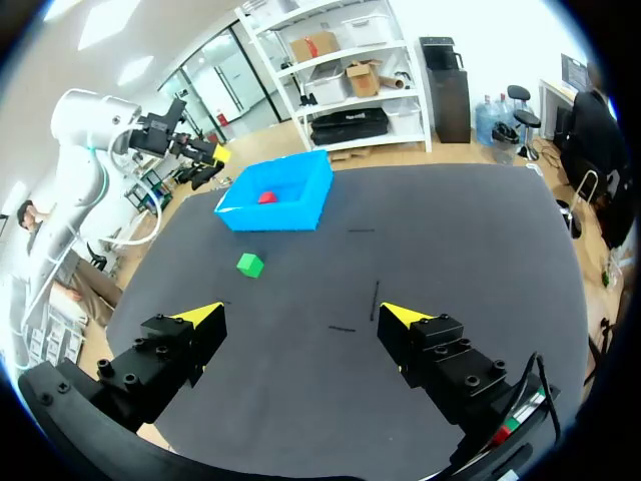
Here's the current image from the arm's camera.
does the camera sit more than 0.9 m from point (385, 130)
Answer: Yes.
Which is nearer in depth, point (260, 159) or point (418, 285)?
Answer: Closer: point (418, 285)
How far is point (260, 159) to point (135, 264), in meters?
Answer: Approximately 2.29 m.
Ranking point (135, 264) and point (208, 196) by distance from the camera, which comes out farther?
Answer: That would be point (135, 264).
hey which is further back, point (227, 90) or point (397, 148)
Answer: Point (227, 90), it's more distant.
Straight-line distance, point (227, 90) to point (385, 130), in meters?
Answer: roughly 3.15 m
